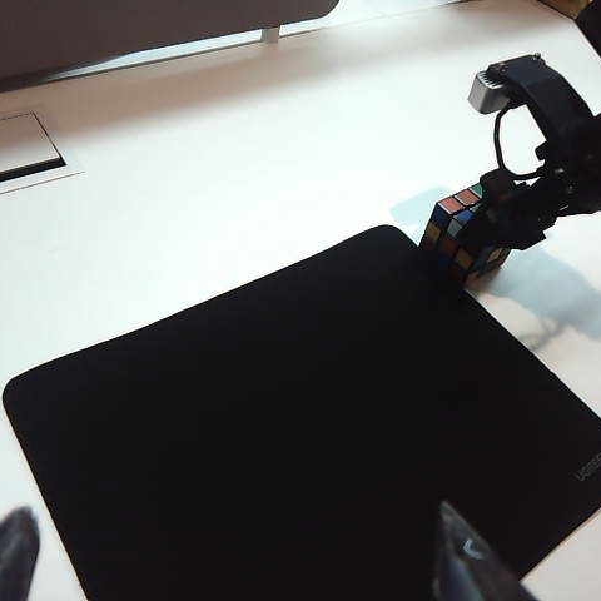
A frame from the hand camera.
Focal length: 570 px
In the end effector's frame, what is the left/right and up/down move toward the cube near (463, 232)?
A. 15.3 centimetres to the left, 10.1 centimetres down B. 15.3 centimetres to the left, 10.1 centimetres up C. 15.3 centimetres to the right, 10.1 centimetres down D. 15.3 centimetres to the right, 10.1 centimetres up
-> C. 15.3 centimetres to the right, 10.1 centimetres down
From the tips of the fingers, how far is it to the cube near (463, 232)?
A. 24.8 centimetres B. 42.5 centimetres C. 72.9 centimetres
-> B. 42.5 centimetres
